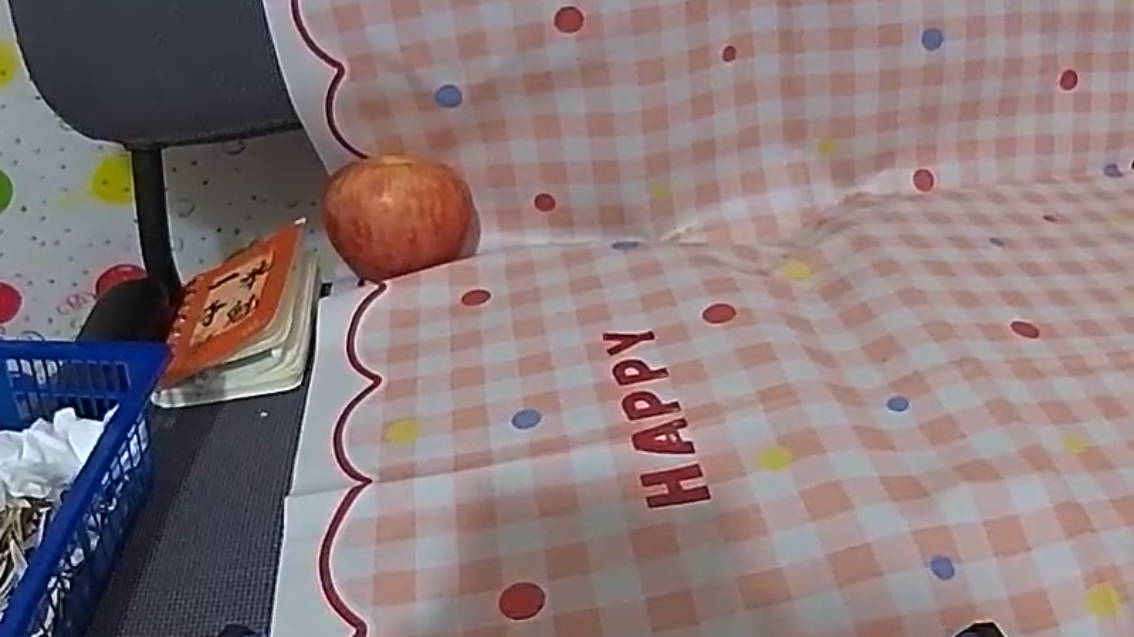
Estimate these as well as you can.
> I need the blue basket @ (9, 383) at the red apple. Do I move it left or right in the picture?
right
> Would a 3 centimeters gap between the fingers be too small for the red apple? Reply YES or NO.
YES.
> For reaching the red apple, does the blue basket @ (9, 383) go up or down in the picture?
up
